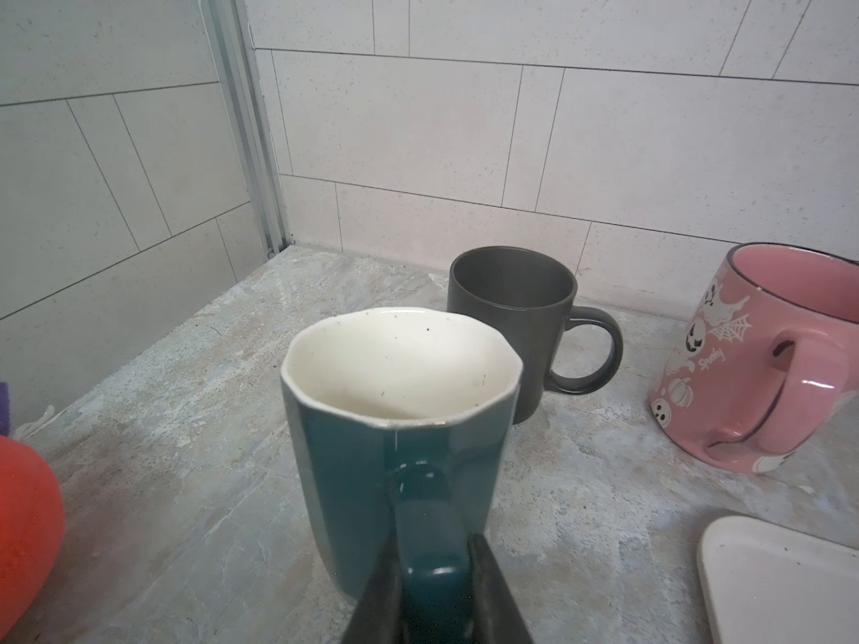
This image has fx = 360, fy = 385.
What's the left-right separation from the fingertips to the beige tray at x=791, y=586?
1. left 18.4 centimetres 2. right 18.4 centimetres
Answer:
2
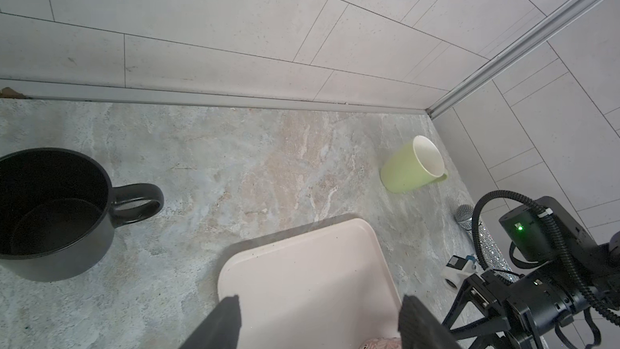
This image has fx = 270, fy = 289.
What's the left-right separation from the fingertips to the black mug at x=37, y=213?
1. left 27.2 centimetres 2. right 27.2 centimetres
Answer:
1
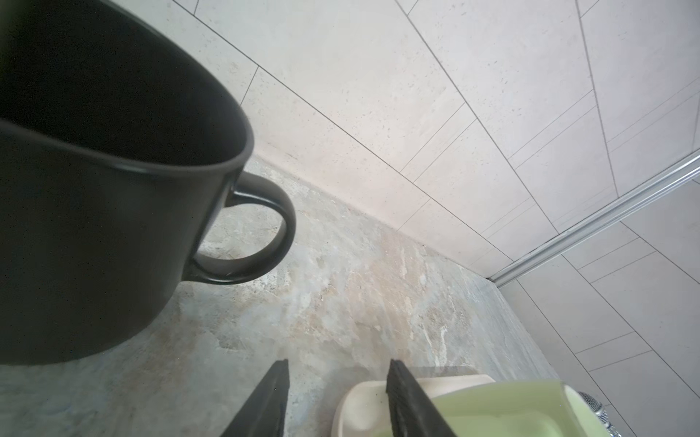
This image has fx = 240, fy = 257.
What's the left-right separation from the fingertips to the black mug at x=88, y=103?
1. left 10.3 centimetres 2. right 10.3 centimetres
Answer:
1
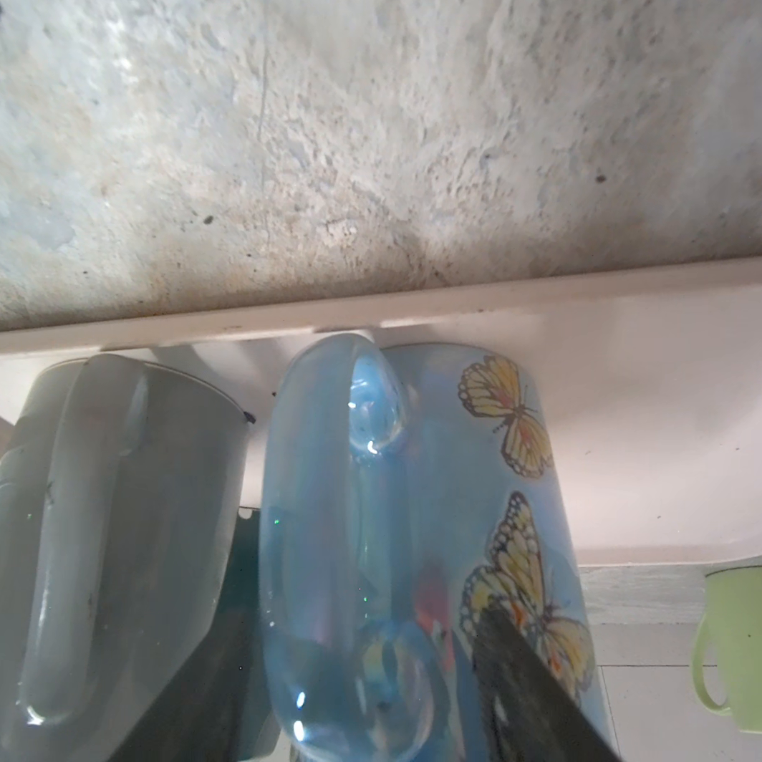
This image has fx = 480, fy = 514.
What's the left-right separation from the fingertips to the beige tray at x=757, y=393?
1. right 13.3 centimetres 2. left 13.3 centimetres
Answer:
1
